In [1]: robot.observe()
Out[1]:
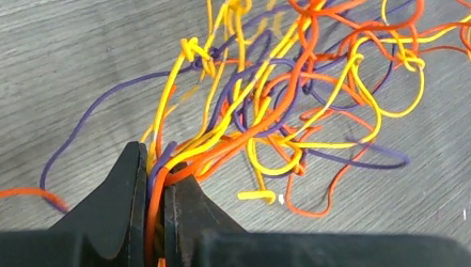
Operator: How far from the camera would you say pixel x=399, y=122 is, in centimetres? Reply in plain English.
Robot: 33.9 cm from the camera.
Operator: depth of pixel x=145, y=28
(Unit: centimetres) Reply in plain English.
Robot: Somewhere near 22.1 cm.
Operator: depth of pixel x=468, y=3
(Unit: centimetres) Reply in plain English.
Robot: About 39.0 cm from the camera.
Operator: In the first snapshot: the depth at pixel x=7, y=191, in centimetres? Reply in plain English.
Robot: It's 18.3 cm away.
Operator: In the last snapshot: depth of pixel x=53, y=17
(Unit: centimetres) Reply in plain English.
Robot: That's 19.4 cm.
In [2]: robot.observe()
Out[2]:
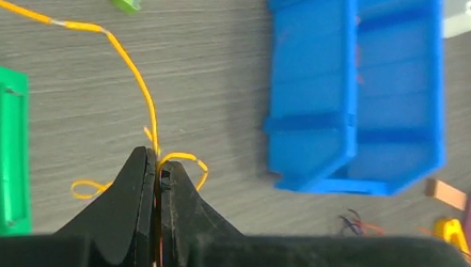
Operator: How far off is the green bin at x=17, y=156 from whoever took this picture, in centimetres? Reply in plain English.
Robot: Maybe 30.9 cm.
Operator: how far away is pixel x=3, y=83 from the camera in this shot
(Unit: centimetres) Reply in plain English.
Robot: 29.4 cm, roughly.
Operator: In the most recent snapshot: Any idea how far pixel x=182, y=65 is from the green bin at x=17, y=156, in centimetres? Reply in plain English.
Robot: My estimate is 18.9 cm.
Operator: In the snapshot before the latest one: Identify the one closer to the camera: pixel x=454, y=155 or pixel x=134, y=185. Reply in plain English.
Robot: Pixel x=134, y=185 is closest.
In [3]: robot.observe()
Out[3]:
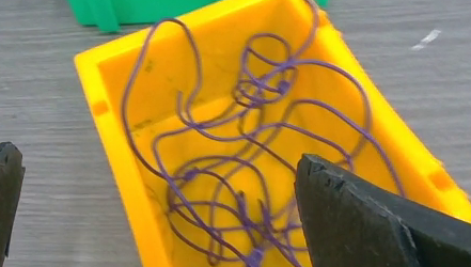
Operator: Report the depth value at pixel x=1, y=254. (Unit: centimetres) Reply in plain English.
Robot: 12.5 cm from the camera.
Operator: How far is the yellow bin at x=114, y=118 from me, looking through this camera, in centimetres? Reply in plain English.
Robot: About 20.1 cm.
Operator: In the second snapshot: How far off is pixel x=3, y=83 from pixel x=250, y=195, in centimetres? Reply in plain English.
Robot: roughly 28.1 cm
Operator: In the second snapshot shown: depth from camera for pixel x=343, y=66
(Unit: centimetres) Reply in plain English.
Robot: Roughly 42.8 cm.
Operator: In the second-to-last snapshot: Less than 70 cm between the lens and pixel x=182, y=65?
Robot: Yes.
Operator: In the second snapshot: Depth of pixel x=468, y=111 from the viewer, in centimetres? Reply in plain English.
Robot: It's 77.7 cm away.
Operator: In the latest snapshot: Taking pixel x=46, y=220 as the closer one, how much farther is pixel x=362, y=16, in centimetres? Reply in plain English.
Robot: The gap is 6.4 cm.
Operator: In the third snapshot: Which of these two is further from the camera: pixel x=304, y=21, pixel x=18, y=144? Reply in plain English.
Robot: Pixel x=18, y=144 is the more distant one.
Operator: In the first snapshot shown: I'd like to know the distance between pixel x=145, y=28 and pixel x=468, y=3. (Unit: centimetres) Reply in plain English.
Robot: It's about 28.8 cm.
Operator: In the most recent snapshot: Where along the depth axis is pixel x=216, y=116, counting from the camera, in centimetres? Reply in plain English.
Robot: 28.6 cm, roughly.
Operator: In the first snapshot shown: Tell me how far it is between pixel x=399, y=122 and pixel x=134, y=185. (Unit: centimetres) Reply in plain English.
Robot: I get 26.7 cm.
